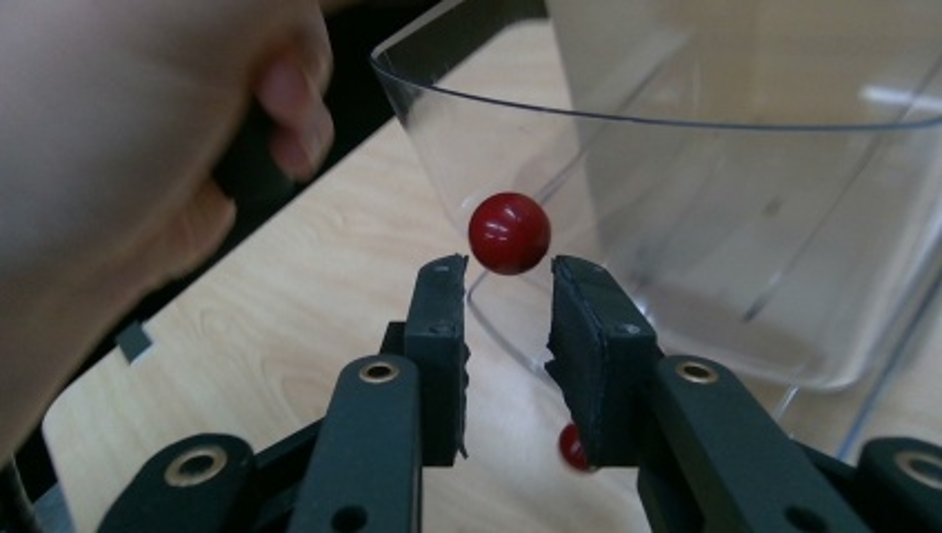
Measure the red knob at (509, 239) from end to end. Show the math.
Physical span ~ 1.7 cm
Opposite edges: (509, 192), (509, 274)
Apparent span = 274 - 192 = 82 px
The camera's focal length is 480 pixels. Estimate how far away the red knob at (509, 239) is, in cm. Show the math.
Depth = focal length * physical span / apparent span = 480 * 1.7 / 82 = 10.0 cm
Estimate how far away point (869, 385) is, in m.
0.18
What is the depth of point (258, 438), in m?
0.26
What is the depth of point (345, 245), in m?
0.37
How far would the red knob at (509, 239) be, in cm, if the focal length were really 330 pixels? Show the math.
Depth = focal length * physical span / apparent span = 330 * 1.7 / 82 = 6.8 cm
